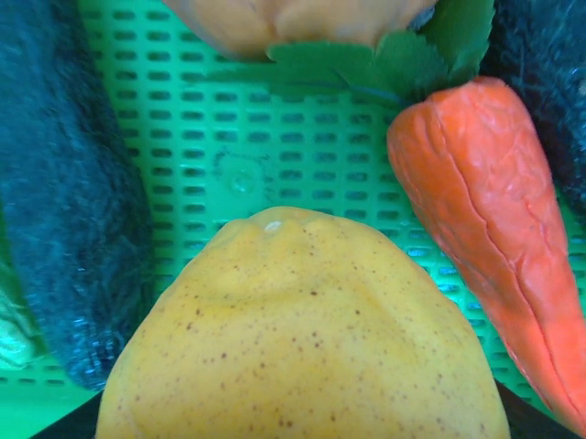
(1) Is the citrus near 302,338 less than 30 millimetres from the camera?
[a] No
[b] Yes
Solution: a
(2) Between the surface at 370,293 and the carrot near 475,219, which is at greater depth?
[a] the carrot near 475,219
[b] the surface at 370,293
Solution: a
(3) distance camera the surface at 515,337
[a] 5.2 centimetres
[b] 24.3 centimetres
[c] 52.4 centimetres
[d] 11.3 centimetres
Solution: d
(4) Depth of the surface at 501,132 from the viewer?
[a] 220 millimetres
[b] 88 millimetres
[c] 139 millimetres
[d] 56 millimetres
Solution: b
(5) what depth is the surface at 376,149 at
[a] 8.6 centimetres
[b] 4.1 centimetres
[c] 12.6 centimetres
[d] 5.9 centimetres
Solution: c
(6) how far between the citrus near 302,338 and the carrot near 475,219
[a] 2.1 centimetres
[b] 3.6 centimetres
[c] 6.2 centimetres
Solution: c
